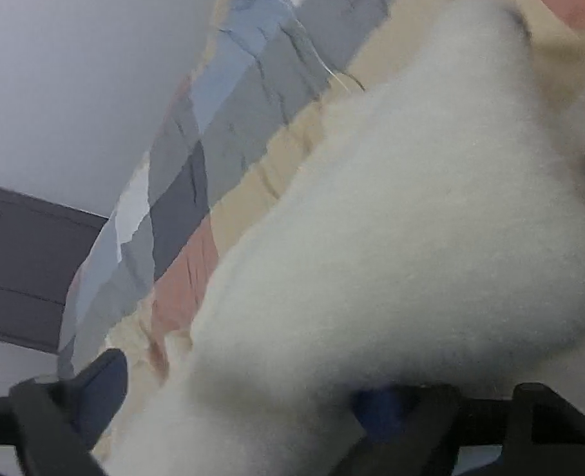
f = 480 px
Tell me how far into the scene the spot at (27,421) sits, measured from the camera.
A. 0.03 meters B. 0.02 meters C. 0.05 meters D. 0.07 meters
D
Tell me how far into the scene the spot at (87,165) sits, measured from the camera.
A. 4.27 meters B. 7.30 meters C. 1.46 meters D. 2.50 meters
C
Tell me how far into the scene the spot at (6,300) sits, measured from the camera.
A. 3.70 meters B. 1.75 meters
B
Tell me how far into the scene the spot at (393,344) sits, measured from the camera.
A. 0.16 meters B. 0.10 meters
B
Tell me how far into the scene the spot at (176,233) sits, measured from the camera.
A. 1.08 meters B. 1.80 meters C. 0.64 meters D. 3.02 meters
C
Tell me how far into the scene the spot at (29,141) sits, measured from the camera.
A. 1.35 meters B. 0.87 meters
A
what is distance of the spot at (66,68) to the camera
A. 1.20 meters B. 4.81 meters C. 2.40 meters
A
